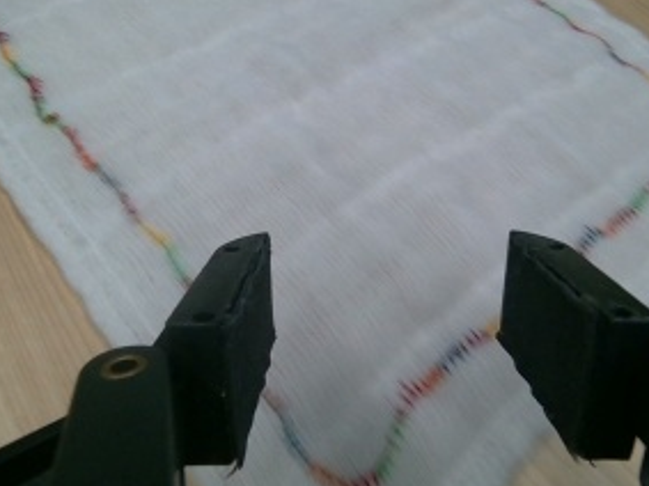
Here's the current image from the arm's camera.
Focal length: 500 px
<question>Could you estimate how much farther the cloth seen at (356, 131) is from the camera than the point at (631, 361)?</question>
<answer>12.5 cm</answer>
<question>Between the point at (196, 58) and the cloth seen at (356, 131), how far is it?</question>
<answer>7.3 cm</answer>
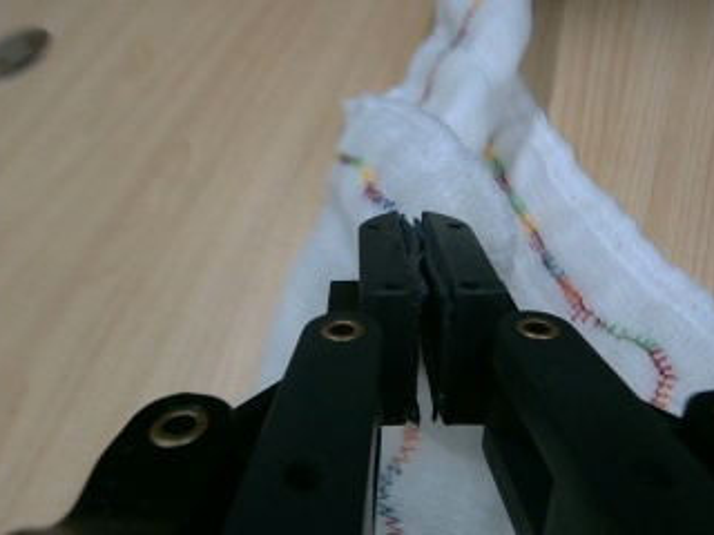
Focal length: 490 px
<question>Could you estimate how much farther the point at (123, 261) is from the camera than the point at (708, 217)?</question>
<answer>4.4 cm</answer>
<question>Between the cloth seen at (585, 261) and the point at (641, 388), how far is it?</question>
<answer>4.6 cm</answer>
